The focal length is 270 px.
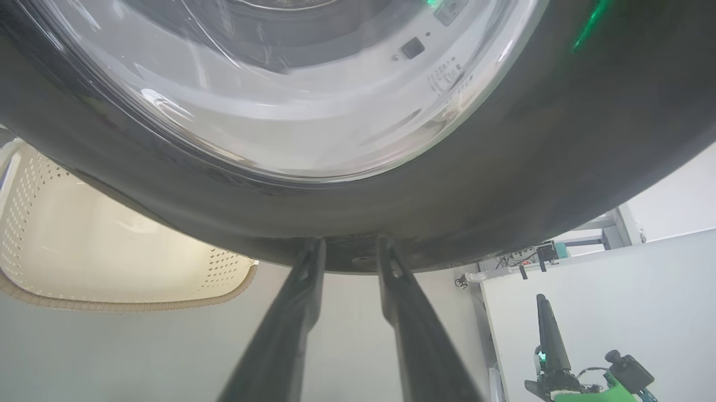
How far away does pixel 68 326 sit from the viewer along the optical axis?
0.351 metres

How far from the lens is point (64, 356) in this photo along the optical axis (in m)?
0.338

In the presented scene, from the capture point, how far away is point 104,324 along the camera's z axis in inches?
15.03

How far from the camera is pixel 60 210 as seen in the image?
38.2 cm

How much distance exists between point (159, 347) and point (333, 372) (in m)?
0.380

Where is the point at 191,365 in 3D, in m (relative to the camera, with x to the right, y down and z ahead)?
(-0.287, 0.251, 0.449)

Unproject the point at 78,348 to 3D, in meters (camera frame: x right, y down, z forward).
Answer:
(-0.391, 0.181, 0.352)

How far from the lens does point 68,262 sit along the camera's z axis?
0.381 m

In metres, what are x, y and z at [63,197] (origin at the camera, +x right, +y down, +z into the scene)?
(-0.431, -0.029, 0.370)

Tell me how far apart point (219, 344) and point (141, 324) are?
13.4 centimetres

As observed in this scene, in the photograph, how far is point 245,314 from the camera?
55.5cm

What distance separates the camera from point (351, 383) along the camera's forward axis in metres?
0.650

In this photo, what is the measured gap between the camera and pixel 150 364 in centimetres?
40.8

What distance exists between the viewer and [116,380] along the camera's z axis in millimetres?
370
